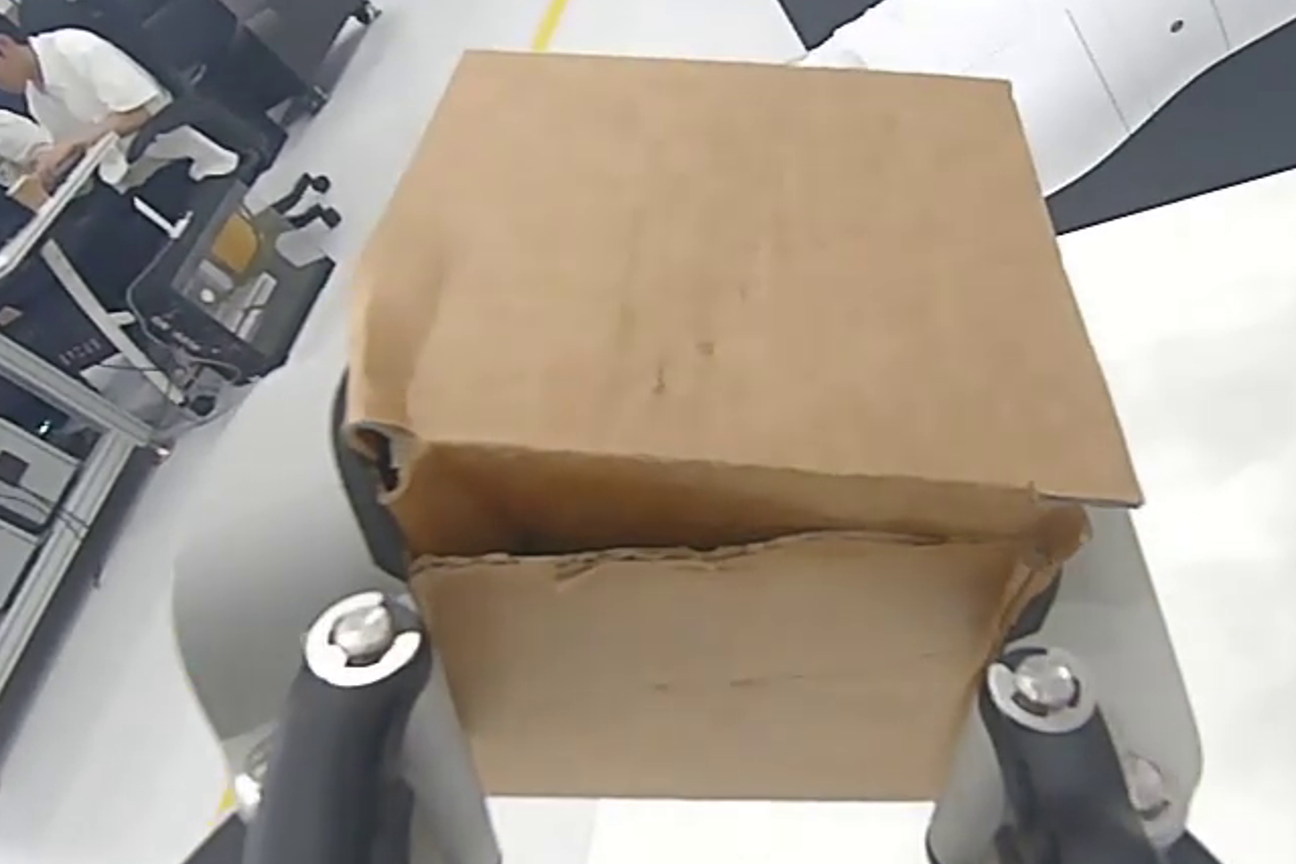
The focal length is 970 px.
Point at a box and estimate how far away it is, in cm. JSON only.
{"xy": [743, 435], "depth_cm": 9.8}
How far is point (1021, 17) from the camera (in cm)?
39.8
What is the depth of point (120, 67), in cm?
301.9
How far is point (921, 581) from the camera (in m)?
0.102
